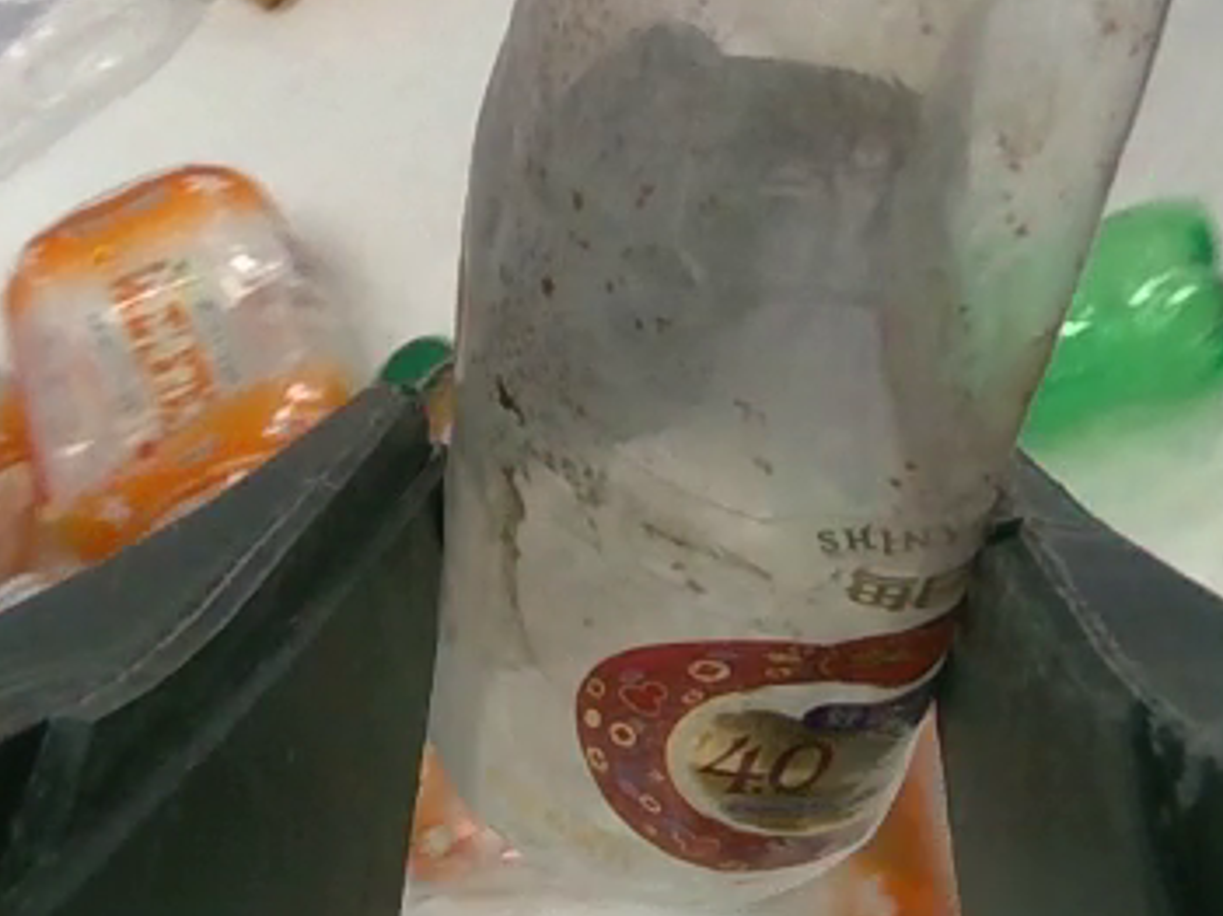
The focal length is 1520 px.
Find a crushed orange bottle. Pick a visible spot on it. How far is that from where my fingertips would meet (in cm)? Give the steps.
Where the fingertips would meet: pixel (676, 428), depth ~ 14.9 cm
Crushed orange bottle: pixel (165, 305), depth ~ 51.0 cm
Forward = object depth - fingertip depth = 51.0 - 14.9 = 36.1 cm
Right of the fingertips ~ -18.5 cm
Down from the fingertips ~ 0.0 cm
Total distance = sqrt(forward**2 + right**2 + down**2) = sqrt(36.1**2 + (-18.5)**2 + 0.0**2) = 40.6 cm
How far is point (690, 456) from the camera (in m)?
0.10
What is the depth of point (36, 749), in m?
0.06
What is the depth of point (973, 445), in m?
0.11
